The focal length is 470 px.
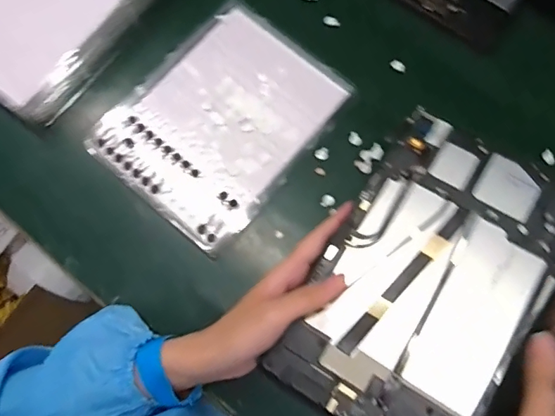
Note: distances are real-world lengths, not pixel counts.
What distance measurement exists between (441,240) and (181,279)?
237mm

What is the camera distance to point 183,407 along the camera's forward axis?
388 millimetres

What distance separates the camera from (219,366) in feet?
1.16

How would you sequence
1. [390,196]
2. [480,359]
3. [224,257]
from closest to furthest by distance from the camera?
[480,359] < [390,196] < [224,257]

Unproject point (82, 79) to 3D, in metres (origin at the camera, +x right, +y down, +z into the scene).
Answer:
(-0.191, -0.126, 0.483)

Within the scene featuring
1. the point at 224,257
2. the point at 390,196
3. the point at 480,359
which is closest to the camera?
the point at 480,359

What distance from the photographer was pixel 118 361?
1.207 feet

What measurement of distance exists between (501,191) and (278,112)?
21.8 centimetres

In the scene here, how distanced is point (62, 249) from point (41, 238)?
0.03 m

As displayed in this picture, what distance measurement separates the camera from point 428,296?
349 millimetres

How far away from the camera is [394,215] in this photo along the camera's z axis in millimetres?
369

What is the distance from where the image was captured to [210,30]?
0.49m

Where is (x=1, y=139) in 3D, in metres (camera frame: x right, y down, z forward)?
(-0.280, -0.070, 0.506)

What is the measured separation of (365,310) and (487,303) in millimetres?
91

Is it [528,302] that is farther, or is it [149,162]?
[149,162]

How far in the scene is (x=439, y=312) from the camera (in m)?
0.34

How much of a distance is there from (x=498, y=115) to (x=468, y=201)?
0.32 metres

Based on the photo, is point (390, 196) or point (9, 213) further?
point (9, 213)

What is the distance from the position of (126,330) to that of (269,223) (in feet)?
0.50

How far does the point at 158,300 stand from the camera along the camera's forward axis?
0.44 m

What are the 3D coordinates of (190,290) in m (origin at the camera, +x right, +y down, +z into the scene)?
(-0.078, 0.076, 0.445)

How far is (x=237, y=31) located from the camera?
0.49m

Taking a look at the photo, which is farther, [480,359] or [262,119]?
[262,119]
